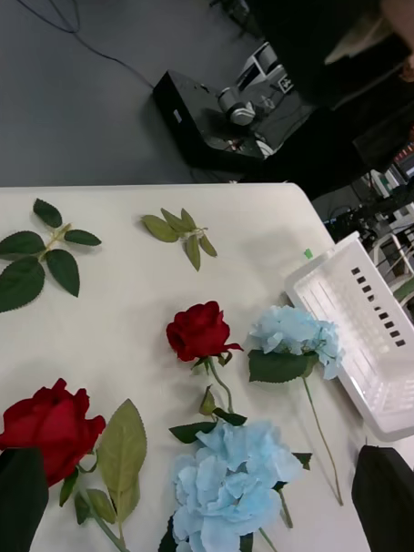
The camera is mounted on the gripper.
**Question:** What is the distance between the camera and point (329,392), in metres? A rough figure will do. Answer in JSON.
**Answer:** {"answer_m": 0.67}

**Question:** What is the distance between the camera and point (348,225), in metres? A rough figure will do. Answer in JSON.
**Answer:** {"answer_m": 1.14}

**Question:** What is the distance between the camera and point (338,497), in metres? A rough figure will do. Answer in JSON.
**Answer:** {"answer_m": 0.55}

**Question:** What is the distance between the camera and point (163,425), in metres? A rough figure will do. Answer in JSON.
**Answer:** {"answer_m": 0.40}

